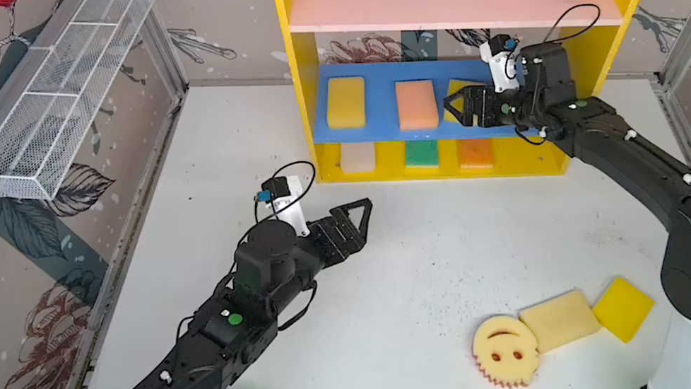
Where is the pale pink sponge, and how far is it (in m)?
(357, 157), 1.048 m
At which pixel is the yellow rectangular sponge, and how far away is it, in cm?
(346, 102), 97.6 cm
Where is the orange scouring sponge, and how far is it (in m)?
(475, 153), 1.062 m
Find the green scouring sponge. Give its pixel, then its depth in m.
(420, 153), 1.067 m
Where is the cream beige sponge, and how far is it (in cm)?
(562, 319), 85.8 cm
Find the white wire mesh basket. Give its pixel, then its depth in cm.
(32, 150), 71.7 cm
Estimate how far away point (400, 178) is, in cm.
106.3
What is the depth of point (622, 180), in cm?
60.6
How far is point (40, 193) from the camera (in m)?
0.65
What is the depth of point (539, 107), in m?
0.72
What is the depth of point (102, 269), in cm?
97.3
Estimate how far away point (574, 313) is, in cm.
86.5
